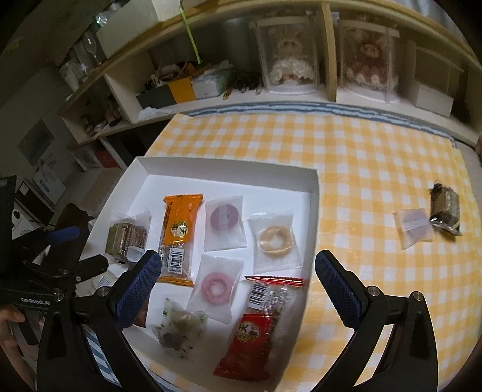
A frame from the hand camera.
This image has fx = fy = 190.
**Question:** From this vantage point, how far off is the purple round snack at (225, 216), in centimeters?
**Answer:** 25.9

**Question:** I'm about to grab the purple round snack at (225, 216). How wide is it, in centimeters?
**Answer:** 4.0

